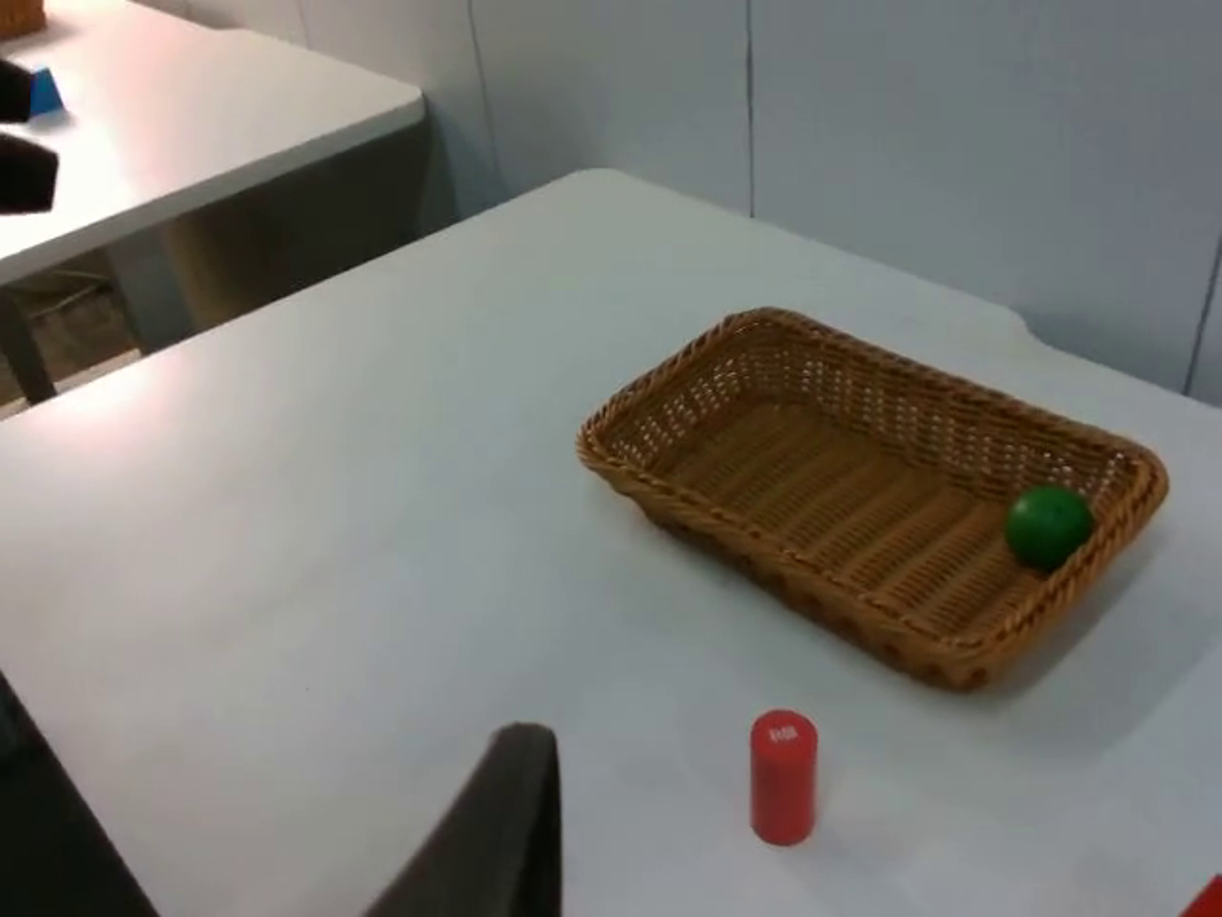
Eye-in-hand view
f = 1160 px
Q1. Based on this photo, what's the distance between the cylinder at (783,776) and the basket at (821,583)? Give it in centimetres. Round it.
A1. It's about 12cm.

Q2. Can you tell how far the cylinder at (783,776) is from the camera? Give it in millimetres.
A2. Roughly 497mm.

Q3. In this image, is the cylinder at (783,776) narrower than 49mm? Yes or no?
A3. yes

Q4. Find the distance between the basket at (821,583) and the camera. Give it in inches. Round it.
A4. It's about 23in away.

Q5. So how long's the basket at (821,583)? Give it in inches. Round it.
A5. It's 12in long.

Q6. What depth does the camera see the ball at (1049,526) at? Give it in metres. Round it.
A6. Roughly 0.61m.

